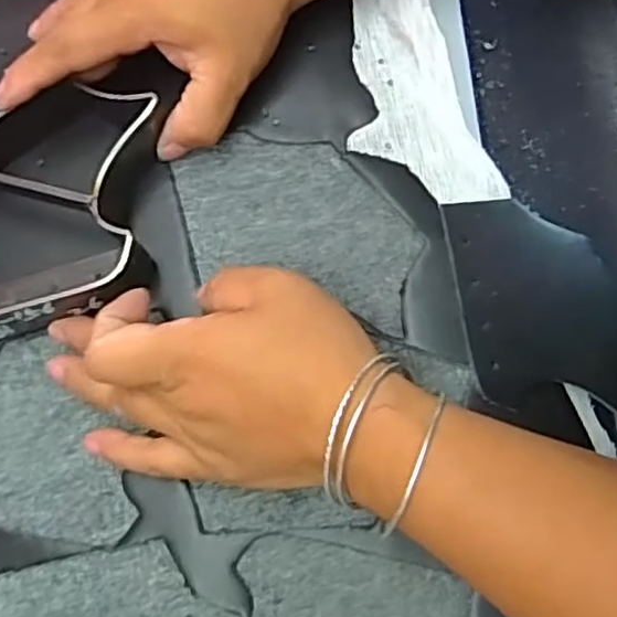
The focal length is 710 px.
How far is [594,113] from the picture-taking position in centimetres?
39.1

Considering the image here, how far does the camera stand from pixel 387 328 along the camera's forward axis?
1.118 feet

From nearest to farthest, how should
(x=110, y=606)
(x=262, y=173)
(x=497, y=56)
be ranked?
1. (x=110, y=606)
2. (x=262, y=173)
3. (x=497, y=56)

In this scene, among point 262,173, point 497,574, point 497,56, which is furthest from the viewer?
point 497,56

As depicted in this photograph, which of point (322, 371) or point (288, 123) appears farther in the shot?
point (288, 123)

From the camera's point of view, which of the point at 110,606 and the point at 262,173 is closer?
the point at 110,606

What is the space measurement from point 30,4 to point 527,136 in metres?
0.286

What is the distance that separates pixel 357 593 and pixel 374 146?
214 mm

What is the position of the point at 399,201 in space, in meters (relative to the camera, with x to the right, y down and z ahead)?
(0.046, -0.054, 0.355)

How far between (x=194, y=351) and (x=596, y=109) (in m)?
0.268

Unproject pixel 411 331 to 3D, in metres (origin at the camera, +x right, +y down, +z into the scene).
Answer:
(0.049, 0.011, 0.336)

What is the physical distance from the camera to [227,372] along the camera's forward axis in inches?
11.14

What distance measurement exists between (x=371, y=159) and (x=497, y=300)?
0.320 feet

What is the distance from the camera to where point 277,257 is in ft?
1.171

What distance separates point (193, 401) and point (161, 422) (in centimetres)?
2.8

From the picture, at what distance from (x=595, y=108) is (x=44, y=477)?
1.135 ft

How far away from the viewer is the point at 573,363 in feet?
1.079

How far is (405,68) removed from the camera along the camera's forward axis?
368 mm

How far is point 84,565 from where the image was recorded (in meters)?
0.330

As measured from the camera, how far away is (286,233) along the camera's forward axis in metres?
0.360

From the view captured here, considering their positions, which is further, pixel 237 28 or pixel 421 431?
pixel 237 28

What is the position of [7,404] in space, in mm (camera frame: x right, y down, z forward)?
(-141, 45, 353)

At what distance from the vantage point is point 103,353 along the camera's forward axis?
29.6 centimetres
